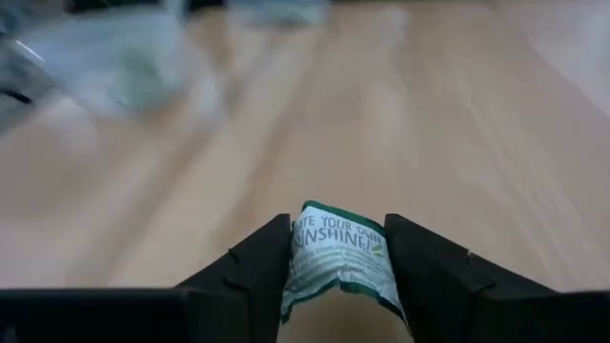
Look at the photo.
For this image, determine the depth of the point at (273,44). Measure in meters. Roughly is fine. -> The depth is 0.39 meters.
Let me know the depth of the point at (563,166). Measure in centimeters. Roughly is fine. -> Depth: 17 centimeters.
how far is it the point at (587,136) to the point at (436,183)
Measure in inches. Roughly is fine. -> It's about 4 inches.
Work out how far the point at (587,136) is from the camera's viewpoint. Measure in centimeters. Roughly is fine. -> Maybe 18 centimeters.
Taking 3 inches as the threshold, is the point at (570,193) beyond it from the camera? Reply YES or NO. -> YES
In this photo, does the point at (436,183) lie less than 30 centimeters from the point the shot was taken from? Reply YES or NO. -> YES
